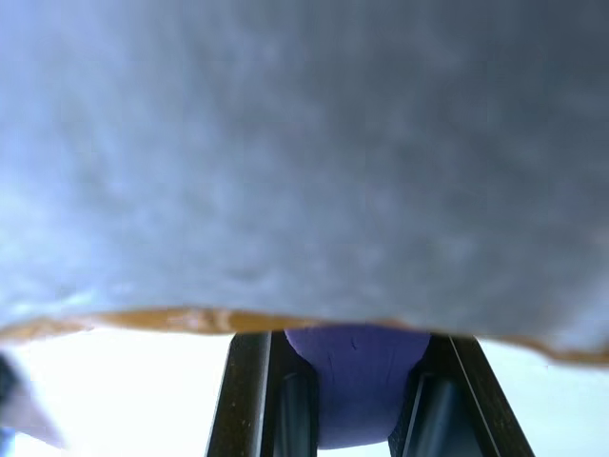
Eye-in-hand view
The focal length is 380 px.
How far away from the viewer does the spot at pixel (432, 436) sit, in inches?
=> 2.6 inches
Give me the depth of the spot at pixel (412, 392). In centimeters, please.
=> 6.7 centimeters
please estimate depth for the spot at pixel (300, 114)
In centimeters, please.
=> 4.9 centimeters
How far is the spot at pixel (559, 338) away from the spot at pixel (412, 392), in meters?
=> 0.027 meters
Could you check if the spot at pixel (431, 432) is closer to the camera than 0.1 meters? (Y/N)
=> Y
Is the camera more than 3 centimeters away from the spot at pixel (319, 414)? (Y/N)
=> Y
